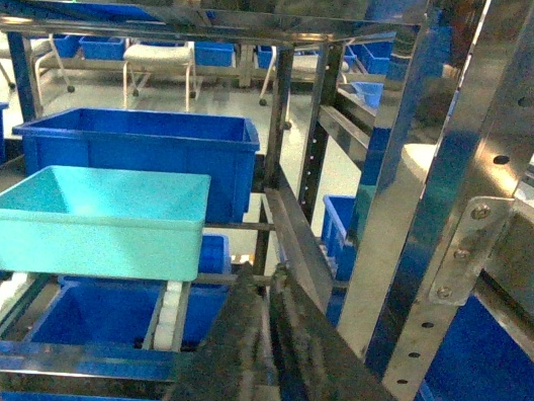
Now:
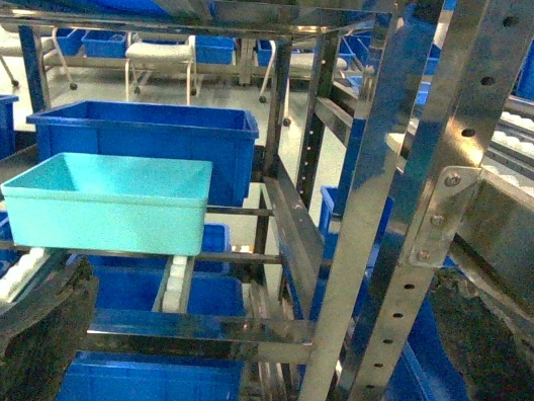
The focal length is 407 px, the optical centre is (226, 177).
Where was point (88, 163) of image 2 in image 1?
[78, 177]
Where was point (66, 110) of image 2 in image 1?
[56, 119]
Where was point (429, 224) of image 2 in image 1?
[452, 259]
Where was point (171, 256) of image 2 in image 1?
[165, 281]
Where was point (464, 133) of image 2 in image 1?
[497, 160]
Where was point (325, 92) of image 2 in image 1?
[328, 100]
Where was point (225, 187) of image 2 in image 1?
[223, 203]
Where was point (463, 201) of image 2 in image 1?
[492, 235]
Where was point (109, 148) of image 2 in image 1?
[101, 160]
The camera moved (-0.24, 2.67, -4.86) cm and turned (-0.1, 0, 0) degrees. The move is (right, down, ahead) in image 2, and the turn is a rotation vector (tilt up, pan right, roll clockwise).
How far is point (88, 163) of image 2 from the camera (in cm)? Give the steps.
In image 1: (78, 177)
Lens distortion: small
Without the rotation = (78, 177) rotated by (0.1, 0, 0) degrees = (78, 176)
Parallax in y = 176 − 163 = 13 px
Pixels from centre = 176 − 177 = -1 px
Depth = (focal length × move down − pixels from centre × move ahead) / parallax = (407 × 2.67 − (-1) × (-4.86)) / 13 = (1086.69 − 4.86) / 13 = 1081.83 / 13 = 83.2 cm
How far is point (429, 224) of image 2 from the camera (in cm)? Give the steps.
In image 1: (452, 259)
Lens distortion: small
Without the rotation = (452, 259) rotated by (0.1, 0, 0) degrees = (452, 258)
Parallax in y = 258 − 224 = 34 px
Pixels from centre = 258 − 177 = 81 px
Depth = (focal length × move down − pixels from centre × move ahead) / parallax = (407 × 2.67 − 81 × (-4.86)) / 34 = (1086.69 − (-393.66)) / 34 = 1480.35 / 34 = 43.5 cm
